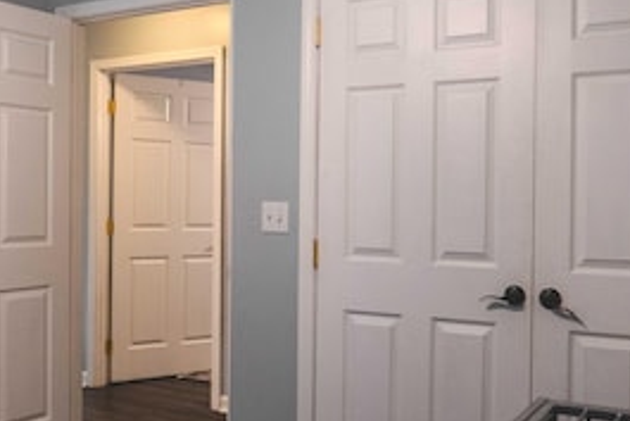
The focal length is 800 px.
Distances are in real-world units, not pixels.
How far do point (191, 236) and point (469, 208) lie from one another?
313cm

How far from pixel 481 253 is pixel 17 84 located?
6.70ft

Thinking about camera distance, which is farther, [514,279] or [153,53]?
[153,53]

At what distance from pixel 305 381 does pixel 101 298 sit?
8.19ft

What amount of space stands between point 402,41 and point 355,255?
2.51 ft

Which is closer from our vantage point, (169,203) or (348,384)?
(348,384)

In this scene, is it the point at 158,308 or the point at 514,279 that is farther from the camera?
the point at 158,308

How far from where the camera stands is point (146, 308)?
17.3 feet

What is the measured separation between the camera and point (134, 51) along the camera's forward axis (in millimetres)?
4890

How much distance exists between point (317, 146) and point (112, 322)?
2721 mm

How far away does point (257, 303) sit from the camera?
307 centimetres

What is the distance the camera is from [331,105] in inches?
115

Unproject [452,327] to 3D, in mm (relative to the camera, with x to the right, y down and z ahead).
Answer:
(455, 392, 2741)

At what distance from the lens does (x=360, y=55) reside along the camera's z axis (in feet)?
9.38

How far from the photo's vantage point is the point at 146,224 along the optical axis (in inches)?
207

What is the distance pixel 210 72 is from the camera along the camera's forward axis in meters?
5.59

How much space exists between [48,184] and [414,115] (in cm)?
171

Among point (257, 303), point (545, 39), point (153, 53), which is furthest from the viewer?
point (153, 53)

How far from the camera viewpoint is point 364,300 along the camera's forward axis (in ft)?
9.42

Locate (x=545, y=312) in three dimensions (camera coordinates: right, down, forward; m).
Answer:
(0.72, 0.32, 2.61)

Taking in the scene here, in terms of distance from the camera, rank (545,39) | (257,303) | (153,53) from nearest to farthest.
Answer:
1. (545,39)
2. (257,303)
3. (153,53)

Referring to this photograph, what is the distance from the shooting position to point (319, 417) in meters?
2.95

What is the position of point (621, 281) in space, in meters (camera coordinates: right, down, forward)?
(0.92, 0.22, 2.51)
